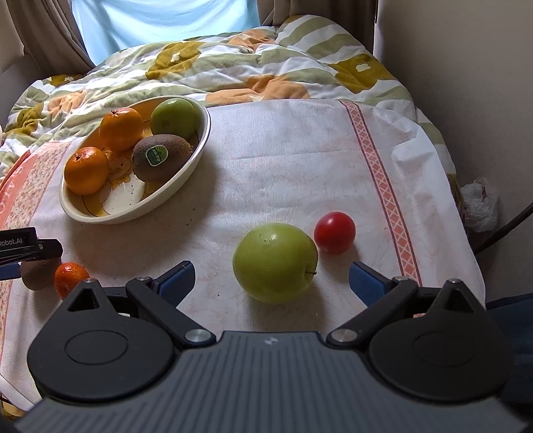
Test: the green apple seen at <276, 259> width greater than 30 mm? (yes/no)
Yes

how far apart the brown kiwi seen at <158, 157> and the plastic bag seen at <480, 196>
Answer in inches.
29.1 in

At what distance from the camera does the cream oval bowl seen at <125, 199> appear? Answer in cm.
23.0 cm

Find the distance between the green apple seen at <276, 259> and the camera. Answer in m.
0.143 m

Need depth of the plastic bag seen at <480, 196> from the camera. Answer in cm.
49.9 cm

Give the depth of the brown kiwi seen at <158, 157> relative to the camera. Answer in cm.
20.8 cm

